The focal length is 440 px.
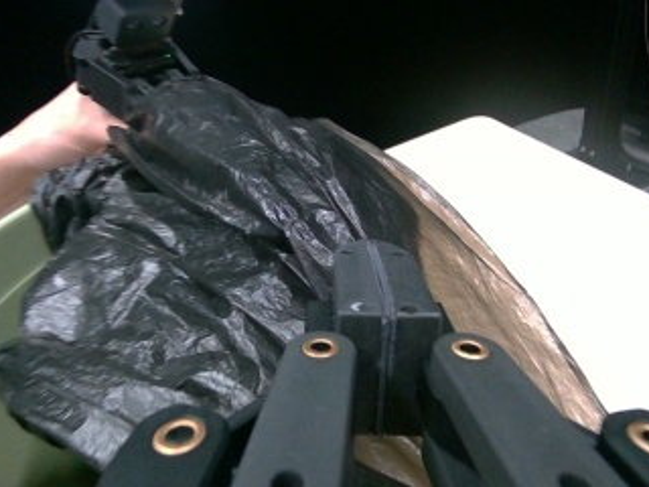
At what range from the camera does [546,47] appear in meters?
1.31

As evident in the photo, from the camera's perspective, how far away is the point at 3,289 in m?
0.23

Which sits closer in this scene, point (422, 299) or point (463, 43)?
point (422, 299)

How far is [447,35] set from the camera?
1199mm

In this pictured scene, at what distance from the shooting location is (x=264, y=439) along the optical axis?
0.165 ft

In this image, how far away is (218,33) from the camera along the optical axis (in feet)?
3.39

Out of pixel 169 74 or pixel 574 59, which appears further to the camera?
pixel 574 59

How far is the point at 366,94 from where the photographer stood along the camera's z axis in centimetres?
122.8

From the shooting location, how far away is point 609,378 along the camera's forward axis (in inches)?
11.47

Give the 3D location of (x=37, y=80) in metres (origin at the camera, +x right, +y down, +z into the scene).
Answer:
(-0.658, -0.375, 1.003)

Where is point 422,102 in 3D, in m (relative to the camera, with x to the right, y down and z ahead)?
(0.289, -0.414, 1.292)

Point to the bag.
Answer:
(199, 234)

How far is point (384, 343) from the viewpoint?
3.08 inches

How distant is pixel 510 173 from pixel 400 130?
34.02 inches

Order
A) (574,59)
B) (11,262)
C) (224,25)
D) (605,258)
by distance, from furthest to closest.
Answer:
(574,59) → (224,25) → (605,258) → (11,262)

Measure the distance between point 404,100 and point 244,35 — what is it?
48.4cm

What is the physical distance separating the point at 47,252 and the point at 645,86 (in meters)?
1.65

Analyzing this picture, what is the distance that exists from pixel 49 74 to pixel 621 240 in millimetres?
1151
